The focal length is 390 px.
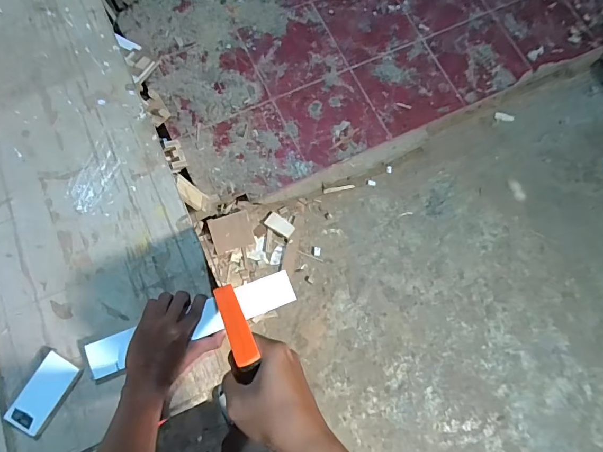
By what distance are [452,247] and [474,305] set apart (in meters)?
0.20

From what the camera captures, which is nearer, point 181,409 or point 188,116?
point 181,409

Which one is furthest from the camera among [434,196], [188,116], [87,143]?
[434,196]

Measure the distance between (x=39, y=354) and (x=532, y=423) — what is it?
1.38m

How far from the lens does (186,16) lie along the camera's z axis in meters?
1.29

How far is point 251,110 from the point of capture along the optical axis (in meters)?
1.26

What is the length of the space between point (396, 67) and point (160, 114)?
31.62 inches

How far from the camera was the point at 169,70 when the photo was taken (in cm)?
126.0

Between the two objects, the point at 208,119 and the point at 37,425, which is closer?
the point at 37,425

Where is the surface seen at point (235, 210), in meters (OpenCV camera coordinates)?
(-0.220, -0.050, 1.256)

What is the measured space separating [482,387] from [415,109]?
92.0 cm

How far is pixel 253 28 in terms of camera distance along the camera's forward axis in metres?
1.32

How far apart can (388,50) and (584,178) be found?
33.28 inches

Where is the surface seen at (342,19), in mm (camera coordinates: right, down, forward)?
(138, -719, 1352)

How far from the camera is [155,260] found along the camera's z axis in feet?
1.86

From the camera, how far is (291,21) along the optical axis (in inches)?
52.52

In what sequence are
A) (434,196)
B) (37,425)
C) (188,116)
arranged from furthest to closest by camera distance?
(434,196), (188,116), (37,425)

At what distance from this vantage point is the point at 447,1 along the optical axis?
1.42m

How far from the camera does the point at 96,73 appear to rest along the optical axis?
0.62 meters

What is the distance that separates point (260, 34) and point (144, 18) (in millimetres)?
395

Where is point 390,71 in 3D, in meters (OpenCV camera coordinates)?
(0.300, -0.526, 1.330)

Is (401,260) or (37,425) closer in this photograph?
(37,425)

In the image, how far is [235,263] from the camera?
125.0cm
